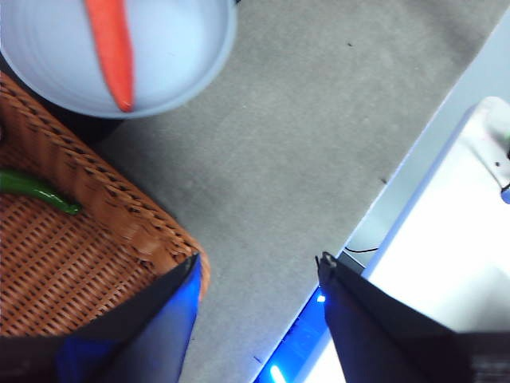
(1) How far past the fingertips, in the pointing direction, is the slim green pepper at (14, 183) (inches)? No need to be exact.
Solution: ~6 inches
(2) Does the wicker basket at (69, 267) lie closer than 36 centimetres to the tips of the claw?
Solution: yes
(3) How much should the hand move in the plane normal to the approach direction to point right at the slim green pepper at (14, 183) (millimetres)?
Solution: 200 millimetres to the left, 25 millimetres down
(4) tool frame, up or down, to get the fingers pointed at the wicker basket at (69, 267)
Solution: down
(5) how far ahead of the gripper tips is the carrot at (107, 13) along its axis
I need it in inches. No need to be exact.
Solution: ~10 inches
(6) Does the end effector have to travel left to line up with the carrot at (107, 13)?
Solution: yes
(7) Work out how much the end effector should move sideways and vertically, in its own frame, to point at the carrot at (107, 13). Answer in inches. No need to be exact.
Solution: 6 inches to the left, 4 inches up
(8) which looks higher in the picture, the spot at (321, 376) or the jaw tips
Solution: the jaw tips
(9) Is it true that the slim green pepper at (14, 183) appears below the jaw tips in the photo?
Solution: no
